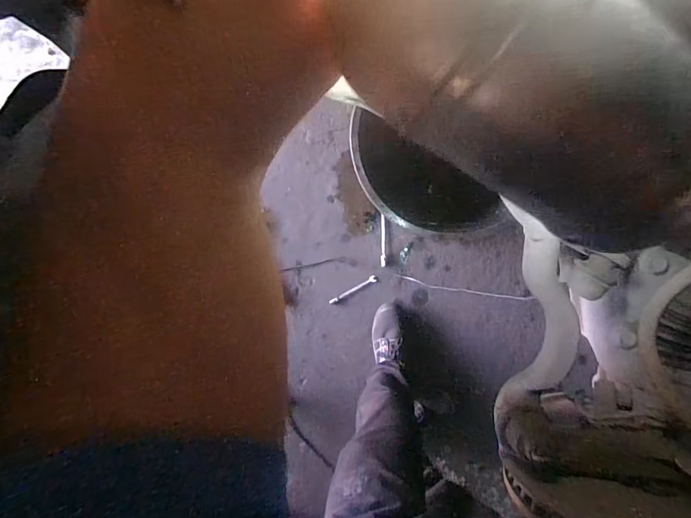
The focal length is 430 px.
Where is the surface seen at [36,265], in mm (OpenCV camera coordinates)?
(-99, 2, 142)

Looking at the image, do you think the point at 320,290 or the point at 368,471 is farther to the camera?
the point at 320,290

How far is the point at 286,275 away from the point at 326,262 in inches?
5.49

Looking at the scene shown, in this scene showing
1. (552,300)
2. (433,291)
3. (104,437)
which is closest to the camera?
(104,437)

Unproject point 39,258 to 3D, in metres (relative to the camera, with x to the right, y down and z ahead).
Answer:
(-0.099, 0.000, 0.143)

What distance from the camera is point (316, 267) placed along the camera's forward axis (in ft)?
4.66

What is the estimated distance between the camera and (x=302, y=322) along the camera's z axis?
1415mm

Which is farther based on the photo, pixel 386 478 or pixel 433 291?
pixel 433 291

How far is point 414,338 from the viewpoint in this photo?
54.62 inches

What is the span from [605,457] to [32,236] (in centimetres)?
40.1

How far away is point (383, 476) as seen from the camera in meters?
0.69

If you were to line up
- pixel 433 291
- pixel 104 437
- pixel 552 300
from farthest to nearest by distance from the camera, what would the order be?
1. pixel 433 291
2. pixel 552 300
3. pixel 104 437

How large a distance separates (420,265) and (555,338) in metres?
1.05

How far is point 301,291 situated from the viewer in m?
1.42

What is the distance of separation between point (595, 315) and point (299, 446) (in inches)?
45.78

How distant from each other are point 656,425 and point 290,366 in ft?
3.93

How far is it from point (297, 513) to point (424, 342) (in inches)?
25.98

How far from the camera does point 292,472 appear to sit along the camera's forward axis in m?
1.38

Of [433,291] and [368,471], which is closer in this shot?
[368,471]

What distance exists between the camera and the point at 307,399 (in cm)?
140.7

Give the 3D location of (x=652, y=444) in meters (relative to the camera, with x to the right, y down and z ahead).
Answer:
(0.239, 0.144, 0.327)

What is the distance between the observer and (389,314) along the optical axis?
1.34m

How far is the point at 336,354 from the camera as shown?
4.581ft
